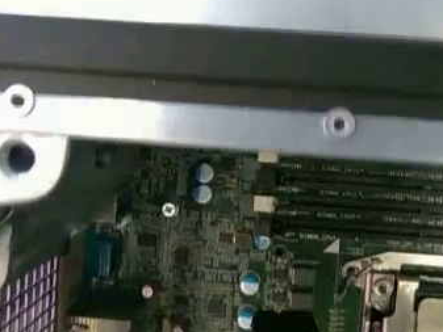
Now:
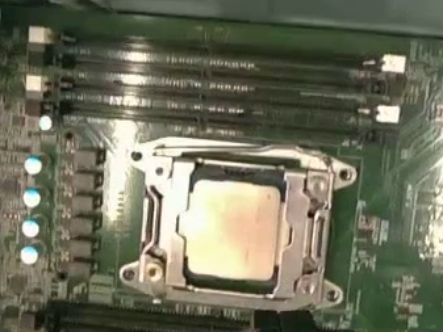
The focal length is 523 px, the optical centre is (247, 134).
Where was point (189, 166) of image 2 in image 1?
[414, 284]
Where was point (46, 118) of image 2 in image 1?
[265, 238]
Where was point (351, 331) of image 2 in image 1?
out of view
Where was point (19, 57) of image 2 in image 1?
[226, 171]
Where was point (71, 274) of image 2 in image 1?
out of view
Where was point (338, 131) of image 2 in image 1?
out of view
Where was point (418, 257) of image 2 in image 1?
out of view
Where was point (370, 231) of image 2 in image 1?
out of view
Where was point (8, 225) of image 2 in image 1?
out of view
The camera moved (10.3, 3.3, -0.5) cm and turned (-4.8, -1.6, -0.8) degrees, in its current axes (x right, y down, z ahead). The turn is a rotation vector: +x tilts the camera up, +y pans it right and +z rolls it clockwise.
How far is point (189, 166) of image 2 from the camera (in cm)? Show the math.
Match in image 1: (414, 284)
Lens distortion: small
With the camera's turn undone = (414, 284) rotated by (4.8, 1.6, 0.8) degrees = (425, 241)
Shift in x = 425 - 189 = 236 px
Pixels from centre = 425 - 247 = 178 px
Depth = (focal length * move right - pixels from centre * move ahead) / shift = (523 * 10.3 - 178 * (-0.5)) / 236 = (5386.9 - (-89)) / 236 = 5475.9 / 236 = 23.2 cm
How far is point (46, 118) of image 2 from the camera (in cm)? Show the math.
Match in image 1: (265, 238)
Lens distortion: small
With the camera's turn undone = (265, 238) rotated by (4.8, 1.6, 0.8) degrees = (278, 194)
Shift in x = 278 - 46 = 232 px
Pixels from centre = 278 - 247 = 31 px
Depth = (focal length * move right - pixels from centre * move ahead) / shift = (523 * 10.3 - 31 * (-0.5)) / 232 = (5386.9 - (-15.5)) / 232 = 5402.4 / 232 = 23.3 cm
